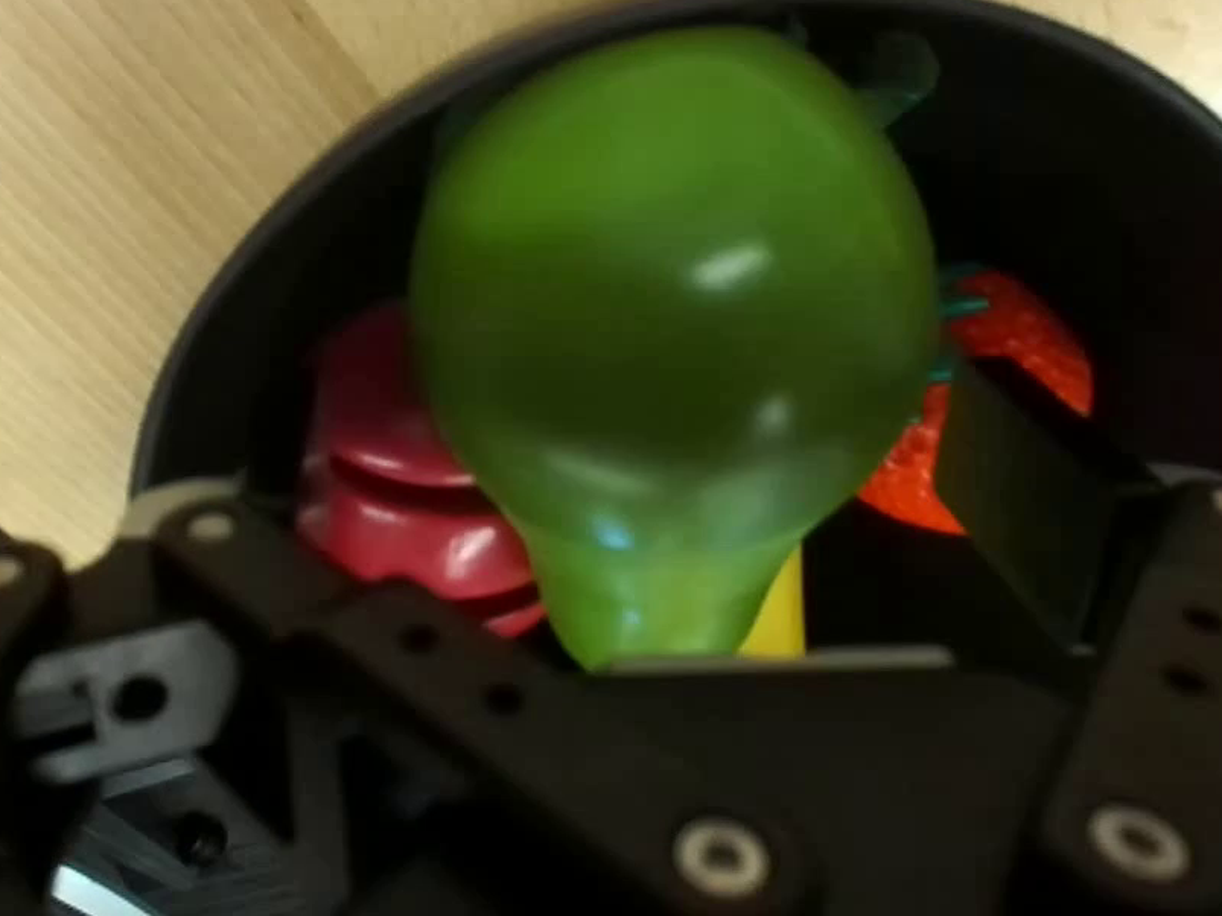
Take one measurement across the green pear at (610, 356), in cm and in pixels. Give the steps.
Actual span ≈ 6.3 cm
Endpoints: (424, 382), (946, 310)
Span in pixels = sqrt((946 - 424)^2 + (382 - 310)^2) = 527 px
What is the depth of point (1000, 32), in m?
0.12
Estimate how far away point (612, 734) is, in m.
0.08
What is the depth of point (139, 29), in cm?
18.2
